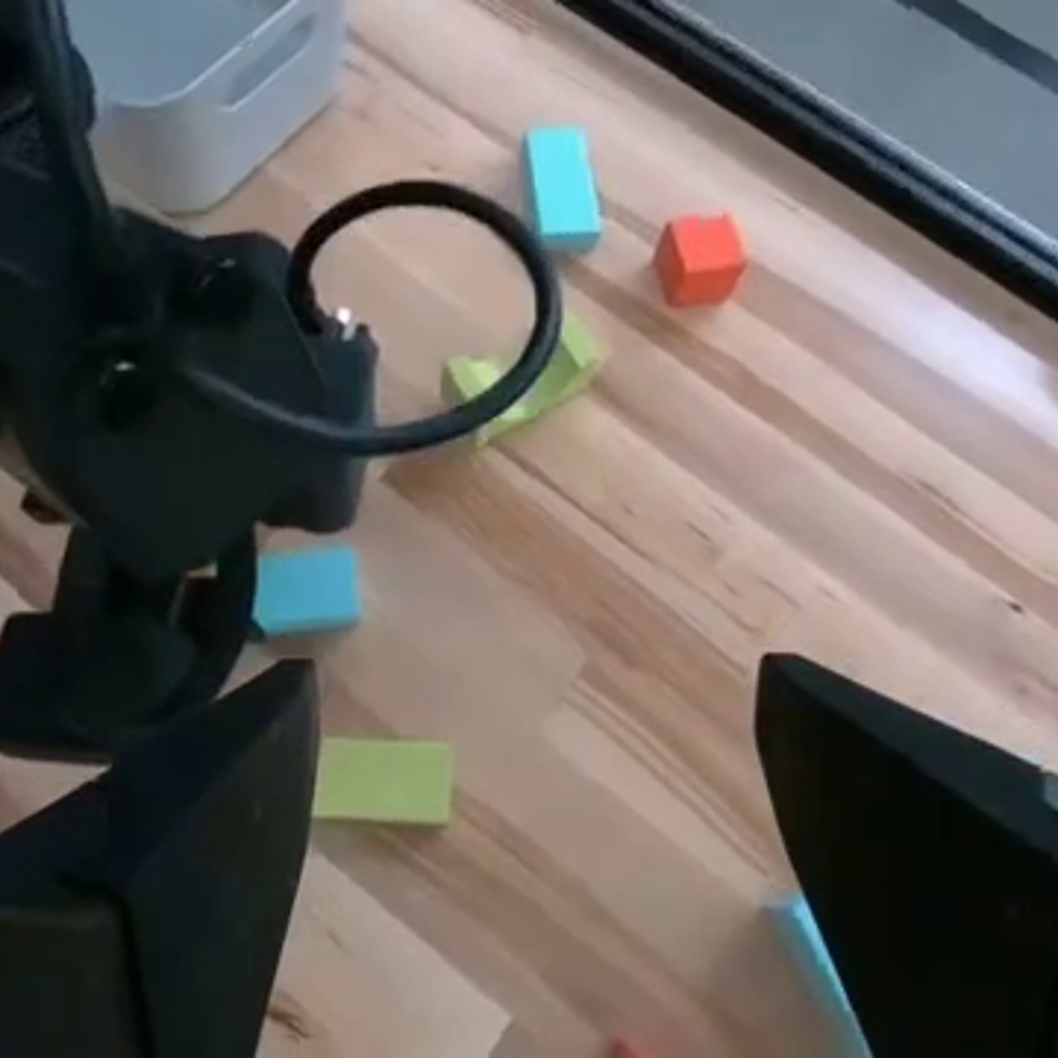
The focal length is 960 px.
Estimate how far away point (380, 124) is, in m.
0.480
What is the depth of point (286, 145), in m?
0.472
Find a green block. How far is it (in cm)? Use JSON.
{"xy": [386, 780], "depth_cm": 36.2}
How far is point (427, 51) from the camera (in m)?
0.497
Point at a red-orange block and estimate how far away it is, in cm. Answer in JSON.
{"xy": [697, 248], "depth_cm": 43.3}
